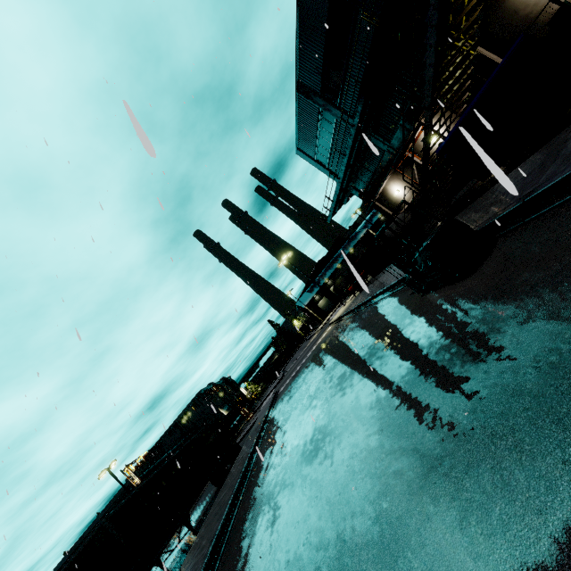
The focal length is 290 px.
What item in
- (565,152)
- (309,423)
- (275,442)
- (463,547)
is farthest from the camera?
(275,442)

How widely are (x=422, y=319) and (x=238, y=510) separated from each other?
927cm

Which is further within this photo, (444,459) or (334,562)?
(334,562)

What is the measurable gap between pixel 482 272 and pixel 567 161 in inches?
95.7

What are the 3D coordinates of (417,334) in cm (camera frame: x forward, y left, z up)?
(677, -312, -115)

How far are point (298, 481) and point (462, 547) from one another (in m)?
5.32

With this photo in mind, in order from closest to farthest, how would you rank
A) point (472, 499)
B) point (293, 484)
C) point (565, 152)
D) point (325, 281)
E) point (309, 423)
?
point (472, 499)
point (565, 152)
point (293, 484)
point (309, 423)
point (325, 281)

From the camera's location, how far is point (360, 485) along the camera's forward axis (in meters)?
4.31

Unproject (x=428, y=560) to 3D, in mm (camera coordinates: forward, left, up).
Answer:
(2514, -1261, -2423)

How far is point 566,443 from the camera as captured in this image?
2189 millimetres

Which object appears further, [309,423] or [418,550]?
[309,423]

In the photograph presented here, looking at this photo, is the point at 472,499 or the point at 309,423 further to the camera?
the point at 309,423

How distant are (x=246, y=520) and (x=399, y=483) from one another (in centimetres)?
701

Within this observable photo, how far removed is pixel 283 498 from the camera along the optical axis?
6957 mm

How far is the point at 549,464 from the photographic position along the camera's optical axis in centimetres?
220

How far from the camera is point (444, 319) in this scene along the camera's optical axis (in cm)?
592

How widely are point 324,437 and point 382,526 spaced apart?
4.30 meters

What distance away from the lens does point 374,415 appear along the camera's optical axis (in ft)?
18.6

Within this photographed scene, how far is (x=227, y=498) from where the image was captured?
1237 cm

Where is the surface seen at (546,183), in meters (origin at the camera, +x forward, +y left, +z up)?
(5.39, -4.92, 1.93)

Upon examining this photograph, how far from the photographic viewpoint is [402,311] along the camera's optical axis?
372 inches

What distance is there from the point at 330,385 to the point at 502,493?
30.2 feet

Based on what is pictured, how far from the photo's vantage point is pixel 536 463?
2285mm
